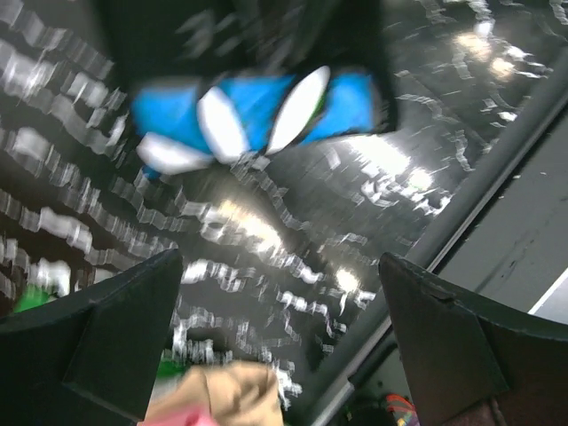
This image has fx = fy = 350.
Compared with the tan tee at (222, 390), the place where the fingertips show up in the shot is higher.
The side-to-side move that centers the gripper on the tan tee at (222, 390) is 6.3 centimetres left.
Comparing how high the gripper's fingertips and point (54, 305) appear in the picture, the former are higher.
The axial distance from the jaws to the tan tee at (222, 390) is 1.0 centimetres.
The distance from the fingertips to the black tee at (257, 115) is 17.0 centimetres.
